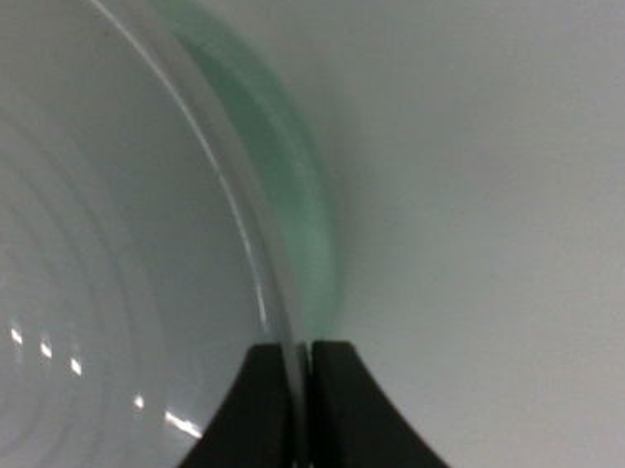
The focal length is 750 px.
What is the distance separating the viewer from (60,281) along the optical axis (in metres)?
0.152

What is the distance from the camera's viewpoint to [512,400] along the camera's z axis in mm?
245

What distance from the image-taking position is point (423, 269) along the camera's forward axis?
0.798 feet

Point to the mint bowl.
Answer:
(286, 151)

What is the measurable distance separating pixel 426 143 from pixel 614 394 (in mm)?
97

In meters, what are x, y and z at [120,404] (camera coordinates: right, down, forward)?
(-0.039, 0.035, 0.153)

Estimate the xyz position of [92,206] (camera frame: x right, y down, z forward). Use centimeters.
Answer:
(-4.3, -0.5, 14.5)

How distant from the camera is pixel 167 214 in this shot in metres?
0.142

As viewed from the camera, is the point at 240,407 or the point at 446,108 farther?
the point at 446,108

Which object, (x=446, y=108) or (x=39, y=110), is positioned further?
(x=446, y=108)

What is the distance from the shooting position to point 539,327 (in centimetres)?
24.2

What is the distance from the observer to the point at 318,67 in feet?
0.784

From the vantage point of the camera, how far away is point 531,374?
244 millimetres

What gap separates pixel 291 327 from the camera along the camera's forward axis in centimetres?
24.2

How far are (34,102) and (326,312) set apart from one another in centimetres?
12.9

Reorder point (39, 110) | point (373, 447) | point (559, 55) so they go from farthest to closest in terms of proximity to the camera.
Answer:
point (559, 55) > point (39, 110) > point (373, 447)

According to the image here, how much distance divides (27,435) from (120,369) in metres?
0.029

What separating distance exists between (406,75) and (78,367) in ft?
0.453
